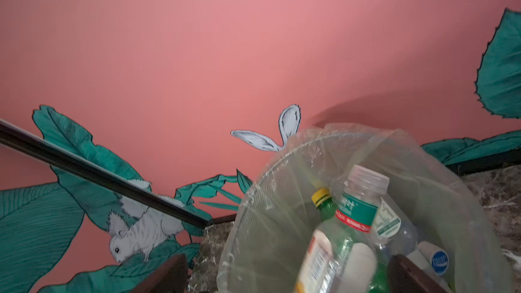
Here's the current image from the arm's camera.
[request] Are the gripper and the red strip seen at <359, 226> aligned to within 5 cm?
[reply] No.
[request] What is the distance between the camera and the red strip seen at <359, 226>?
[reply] 19.8 cm.
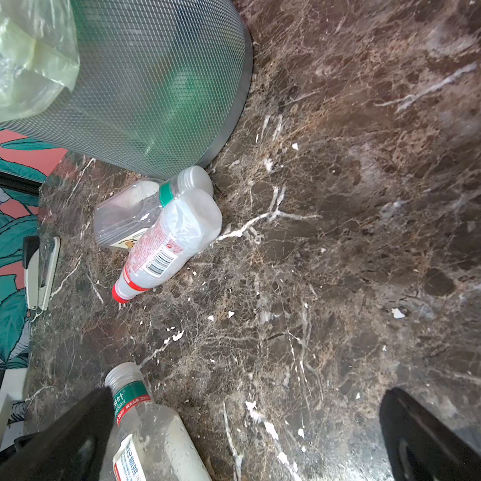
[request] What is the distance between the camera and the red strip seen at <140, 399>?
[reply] 27.0 cm.
